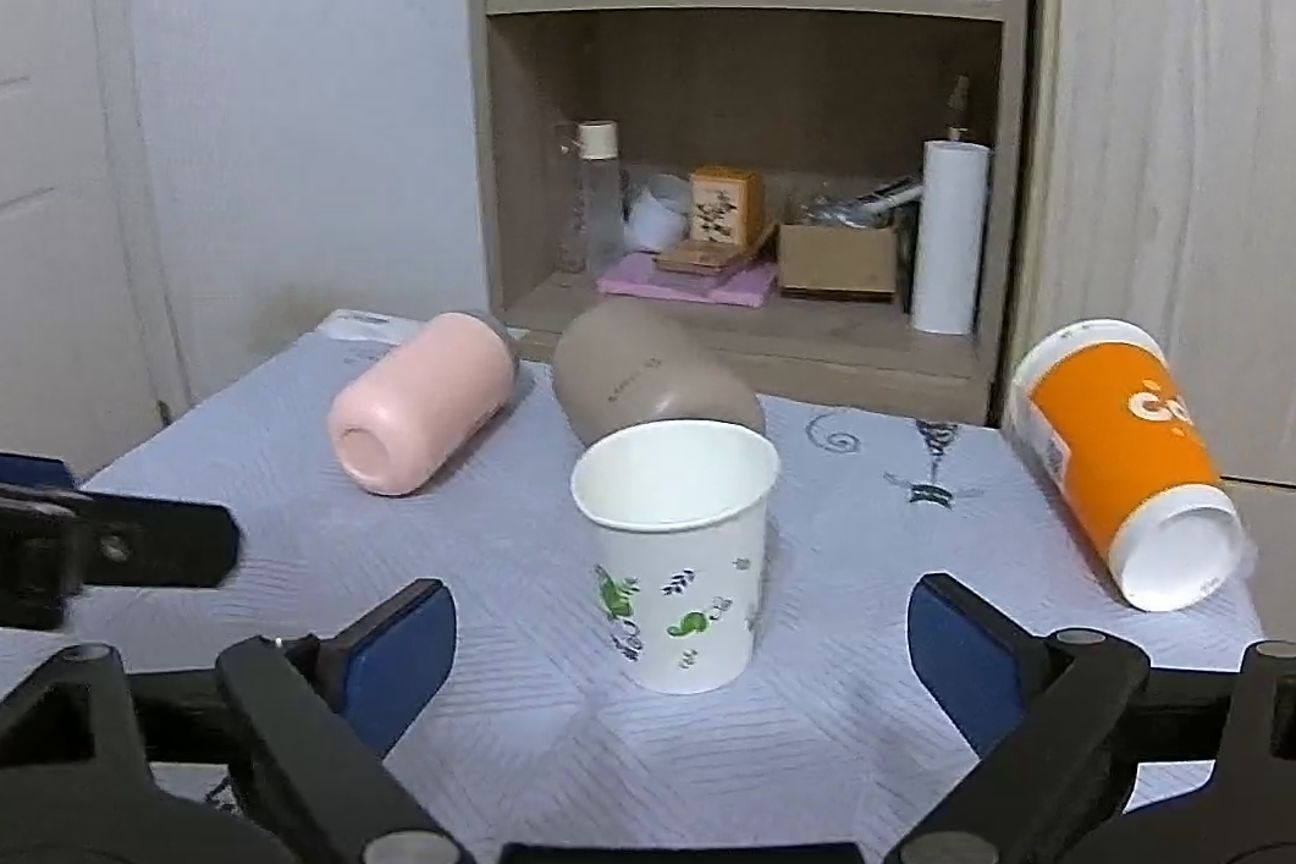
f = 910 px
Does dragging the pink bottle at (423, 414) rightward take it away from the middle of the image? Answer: no
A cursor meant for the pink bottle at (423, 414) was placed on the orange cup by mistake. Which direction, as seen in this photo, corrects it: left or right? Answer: left
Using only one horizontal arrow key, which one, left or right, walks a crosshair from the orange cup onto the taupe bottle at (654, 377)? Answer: left
